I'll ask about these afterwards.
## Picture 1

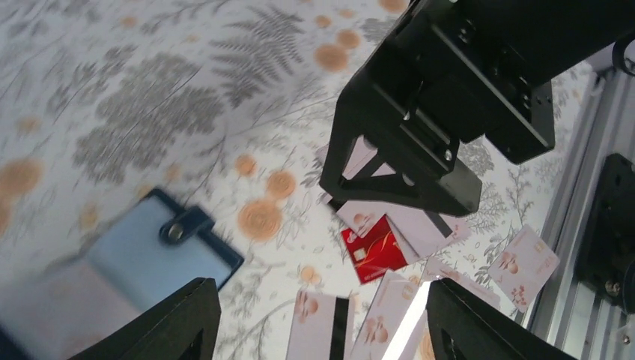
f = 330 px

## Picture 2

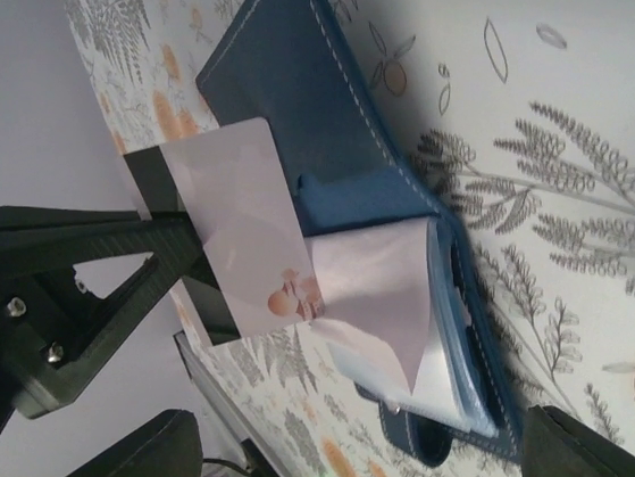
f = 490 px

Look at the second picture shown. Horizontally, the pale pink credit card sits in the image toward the left.
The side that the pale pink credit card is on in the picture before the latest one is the right.
